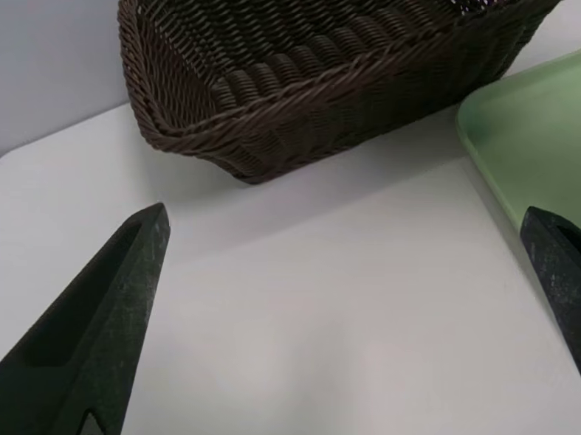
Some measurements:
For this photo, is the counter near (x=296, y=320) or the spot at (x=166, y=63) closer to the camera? The nearer one is the counter near (x=296, y=320).
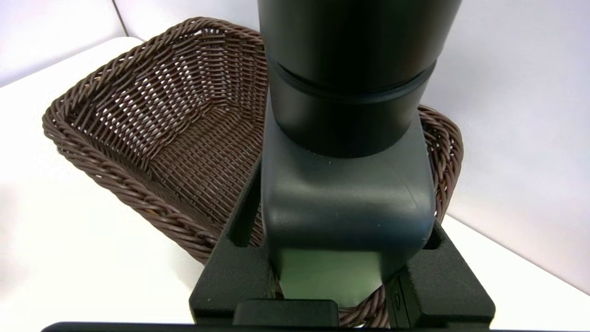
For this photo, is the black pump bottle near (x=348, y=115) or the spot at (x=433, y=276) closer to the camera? The nearer one is the black pump bottle near (x=348, y=115).
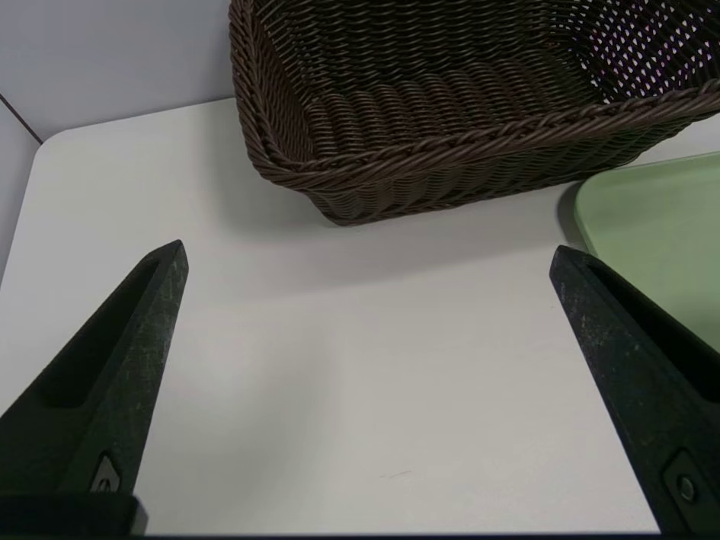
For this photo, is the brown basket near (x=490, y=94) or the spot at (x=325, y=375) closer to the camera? The nearer one is the spot at (x=325, y=375).
